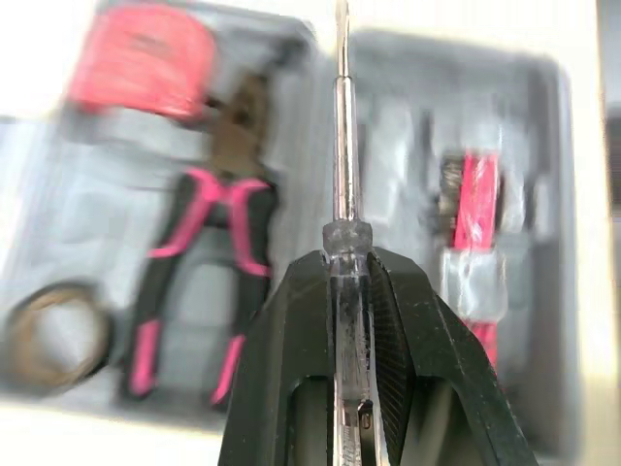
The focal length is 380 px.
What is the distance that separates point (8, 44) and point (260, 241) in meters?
0.168

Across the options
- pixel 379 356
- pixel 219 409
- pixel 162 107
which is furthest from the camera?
pixel 162 107

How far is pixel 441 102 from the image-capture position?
19.8cm

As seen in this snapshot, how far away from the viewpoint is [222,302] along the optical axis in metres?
0.165

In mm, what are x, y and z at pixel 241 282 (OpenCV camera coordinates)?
(-31, 20, 161)

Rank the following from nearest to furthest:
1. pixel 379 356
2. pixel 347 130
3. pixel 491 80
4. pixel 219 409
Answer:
1. pixel 379 356
2. pixel 347 130
3. pixel 219 409
4. pixel 491 80

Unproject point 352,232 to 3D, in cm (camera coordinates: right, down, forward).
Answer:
(0.9, 0.0, 9.5)

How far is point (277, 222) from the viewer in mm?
168

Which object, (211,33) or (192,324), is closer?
(192,324)

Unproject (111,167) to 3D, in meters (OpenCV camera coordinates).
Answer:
(-0.095, -0.031, 0.175)

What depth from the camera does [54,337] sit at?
15.5 centimetres

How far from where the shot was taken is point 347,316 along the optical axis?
87 mm

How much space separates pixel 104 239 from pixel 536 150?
0.212 m

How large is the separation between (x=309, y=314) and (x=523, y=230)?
0.501 ft

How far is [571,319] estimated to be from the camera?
163 mm

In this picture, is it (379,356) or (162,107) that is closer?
(379,356)

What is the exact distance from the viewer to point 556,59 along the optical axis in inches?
8.34

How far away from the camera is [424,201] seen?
18.1 cm

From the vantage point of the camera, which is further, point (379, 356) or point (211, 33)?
point (211, 33)

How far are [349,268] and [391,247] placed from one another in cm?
8.9

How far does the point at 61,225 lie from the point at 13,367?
6.0cm

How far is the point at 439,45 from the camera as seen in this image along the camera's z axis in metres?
0.195

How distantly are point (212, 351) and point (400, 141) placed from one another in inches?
5.06
